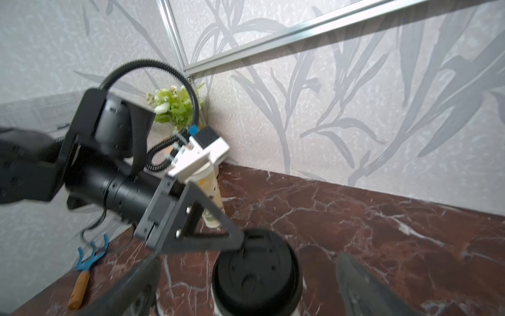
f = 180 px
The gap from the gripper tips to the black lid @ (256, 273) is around 0.085 meters.
